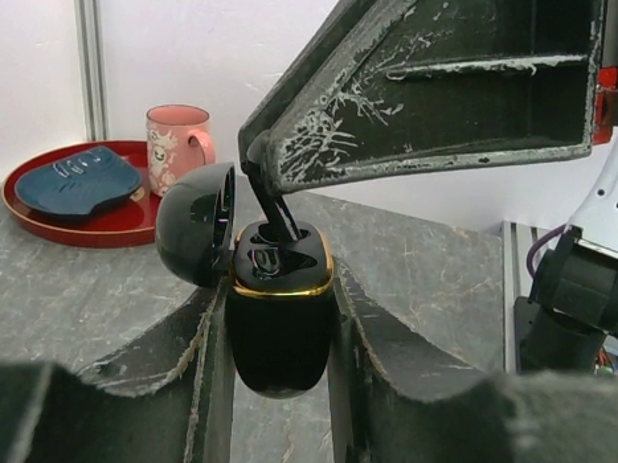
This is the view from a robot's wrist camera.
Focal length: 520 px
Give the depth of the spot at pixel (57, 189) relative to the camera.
Close to 0.688 m.

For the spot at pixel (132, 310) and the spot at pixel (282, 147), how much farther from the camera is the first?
It's 0.426 m deeper.

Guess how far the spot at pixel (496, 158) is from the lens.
Close to 0.129 m.

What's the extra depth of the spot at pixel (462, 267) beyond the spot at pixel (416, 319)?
It's 0.100 m deeper.

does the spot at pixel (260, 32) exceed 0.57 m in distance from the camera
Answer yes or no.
yes

